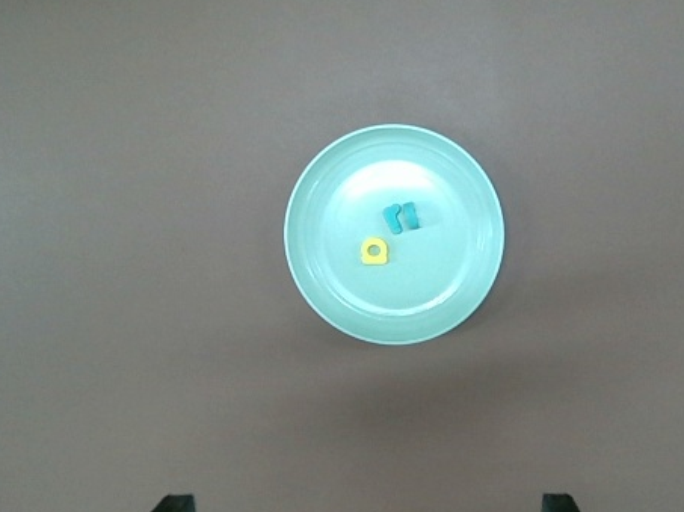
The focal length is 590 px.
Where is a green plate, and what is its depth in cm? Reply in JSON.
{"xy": [400, 188], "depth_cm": 53.9}
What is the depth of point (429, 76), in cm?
52.8
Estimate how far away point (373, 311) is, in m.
0.55
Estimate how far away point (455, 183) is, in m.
0.54
